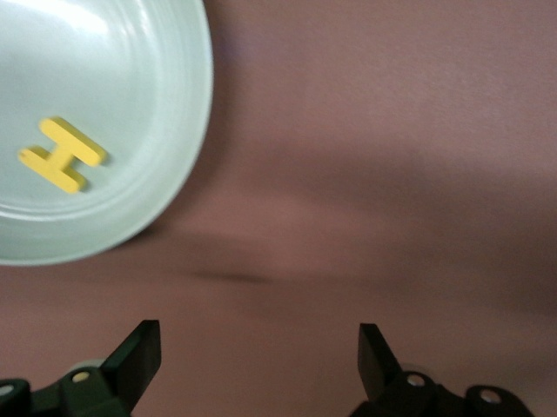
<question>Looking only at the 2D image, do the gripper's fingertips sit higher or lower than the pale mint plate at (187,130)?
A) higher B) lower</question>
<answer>B</answer>
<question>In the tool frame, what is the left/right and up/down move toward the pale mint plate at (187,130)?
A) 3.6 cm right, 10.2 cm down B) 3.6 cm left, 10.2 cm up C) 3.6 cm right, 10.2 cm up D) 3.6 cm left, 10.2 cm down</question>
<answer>B</answer>
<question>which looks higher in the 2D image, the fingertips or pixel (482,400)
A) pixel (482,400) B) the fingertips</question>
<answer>B</answer>
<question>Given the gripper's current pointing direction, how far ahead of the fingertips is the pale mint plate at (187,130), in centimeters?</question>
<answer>1.1 cm.</answer>
